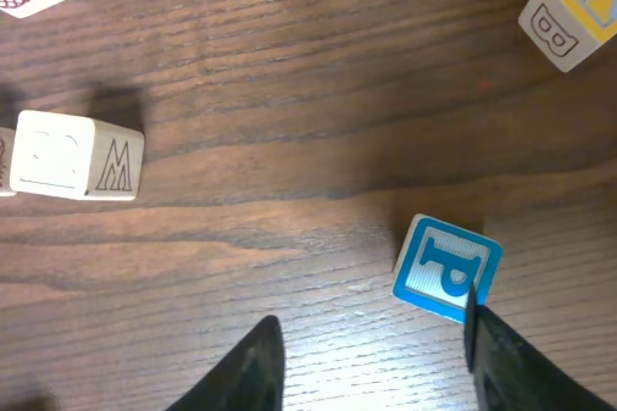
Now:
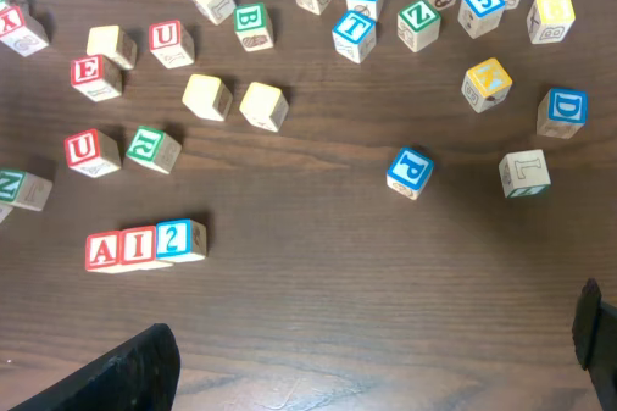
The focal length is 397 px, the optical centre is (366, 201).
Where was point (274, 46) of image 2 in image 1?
out of view
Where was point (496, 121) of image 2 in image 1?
[607, 81]
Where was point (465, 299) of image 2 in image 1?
out of view
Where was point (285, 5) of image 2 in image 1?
out of view
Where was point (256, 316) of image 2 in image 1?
out of view
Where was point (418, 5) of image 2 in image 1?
out of view
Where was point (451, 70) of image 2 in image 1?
out of view
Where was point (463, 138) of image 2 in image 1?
[542, 138]
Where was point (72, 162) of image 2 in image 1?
out of view
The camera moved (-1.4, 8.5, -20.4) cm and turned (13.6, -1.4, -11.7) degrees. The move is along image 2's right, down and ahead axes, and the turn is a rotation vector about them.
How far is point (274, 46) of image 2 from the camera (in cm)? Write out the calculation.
In image 1: out of view, so can't triangulate
Depth ≈ 40.1 cm
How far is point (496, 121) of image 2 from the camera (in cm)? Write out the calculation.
In image 1: (607, 81)
Lens distortion: small
With the camera's turn undone = (607, 81) rotated by (-13.6, 1.4, 11.7) degrees = (623, 228)
Shift in x = 623 - 496 = 127 px
Pixels from centre = 623 - 366 = 257 px
Depth = (focal length · move right - pixels from centre · move ahead) / shift = (397 · (-1.4) - 257 · (-20.4)) / 127 = (-555.8 - (-5242.8)) / 127 = 4687 / 127 = 36.9 cm
